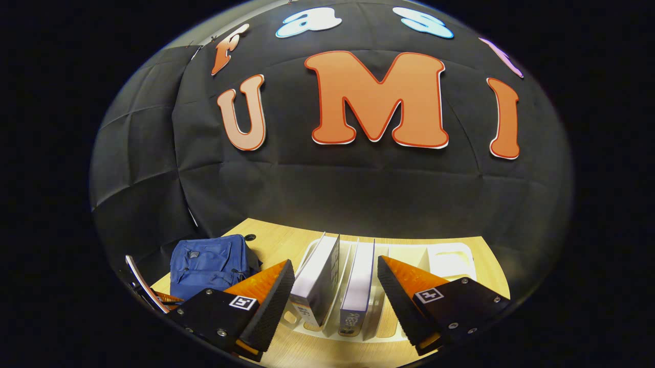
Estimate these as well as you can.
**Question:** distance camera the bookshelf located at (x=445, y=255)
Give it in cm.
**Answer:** The bookshelf located at (x=445, y=255) sits about 25.0 cm away.

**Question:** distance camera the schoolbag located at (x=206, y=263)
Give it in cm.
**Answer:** The schoolbag located at (x=206, y=263) sits about 31.2 cm away.

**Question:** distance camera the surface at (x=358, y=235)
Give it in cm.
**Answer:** The surface at (x=358, y=235) sits about 60.6 cm away.

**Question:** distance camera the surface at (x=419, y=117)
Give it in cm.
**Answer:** The surface at (x=419, y=117) sits about 32.7 cm away.

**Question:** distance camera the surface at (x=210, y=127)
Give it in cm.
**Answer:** The surface at (x=210, y=127) sits about 56.4 cm away.

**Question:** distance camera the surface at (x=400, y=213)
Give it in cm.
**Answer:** The surface at (x=400, y=213) sits about 50.1 cm away.

